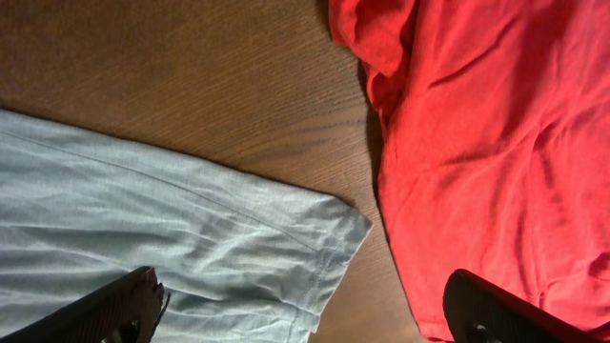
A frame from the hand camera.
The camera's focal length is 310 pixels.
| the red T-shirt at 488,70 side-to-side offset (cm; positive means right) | 12.5 |
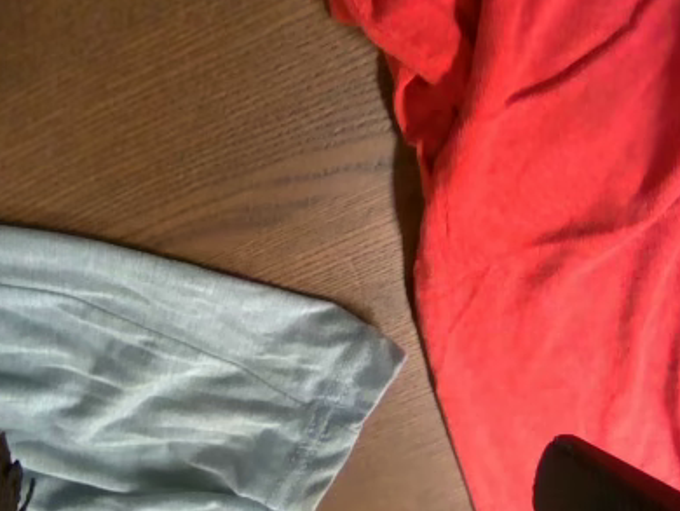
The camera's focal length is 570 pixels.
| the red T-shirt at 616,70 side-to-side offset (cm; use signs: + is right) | 12.5 |
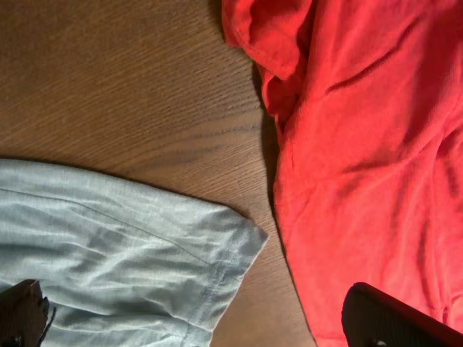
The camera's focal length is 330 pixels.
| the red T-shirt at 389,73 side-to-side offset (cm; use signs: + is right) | 12.5 |
